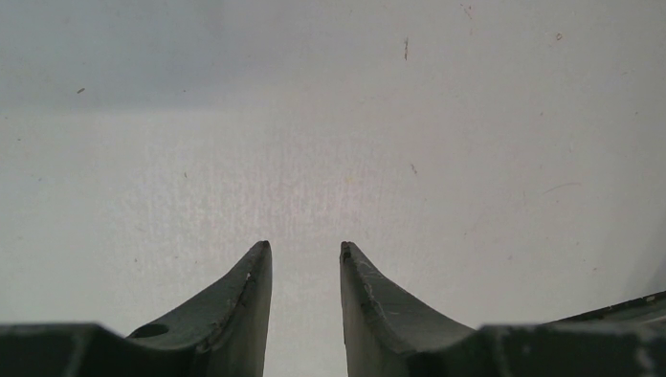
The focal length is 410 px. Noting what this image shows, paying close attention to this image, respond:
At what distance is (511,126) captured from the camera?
26.8 centimetres

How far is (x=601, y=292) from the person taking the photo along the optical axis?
413 mm

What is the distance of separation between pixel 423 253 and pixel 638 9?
0.203 m

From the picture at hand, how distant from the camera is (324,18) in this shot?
0.628ft

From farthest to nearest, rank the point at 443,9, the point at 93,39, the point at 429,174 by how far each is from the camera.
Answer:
1. the point at 429,174
2. the point at 443,9
3. the point at 93,39

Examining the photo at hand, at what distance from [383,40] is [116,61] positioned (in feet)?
0.405

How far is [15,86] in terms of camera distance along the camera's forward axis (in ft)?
0.499

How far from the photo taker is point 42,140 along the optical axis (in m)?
0.163

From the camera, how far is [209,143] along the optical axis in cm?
19.3

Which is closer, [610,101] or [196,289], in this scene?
[196,289]

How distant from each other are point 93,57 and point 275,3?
79 mm

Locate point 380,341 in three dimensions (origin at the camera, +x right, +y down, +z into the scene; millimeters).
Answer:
(7, 24, 63)

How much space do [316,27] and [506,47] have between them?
0.384 ft

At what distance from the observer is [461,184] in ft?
0.892

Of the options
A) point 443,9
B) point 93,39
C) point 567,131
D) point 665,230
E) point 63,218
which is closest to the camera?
point 93,39

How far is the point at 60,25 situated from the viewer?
15.1cm

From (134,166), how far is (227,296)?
0.119m

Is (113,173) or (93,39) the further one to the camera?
(113,173)

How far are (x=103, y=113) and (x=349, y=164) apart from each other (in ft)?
0.406

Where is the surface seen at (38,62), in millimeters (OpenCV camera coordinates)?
(-114, -49, 152)

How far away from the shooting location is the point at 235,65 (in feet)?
0.601

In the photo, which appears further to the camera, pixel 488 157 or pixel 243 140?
pixel 488 157

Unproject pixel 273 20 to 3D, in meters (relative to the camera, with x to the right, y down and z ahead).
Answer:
(-0.027, -0.074, 0.182)
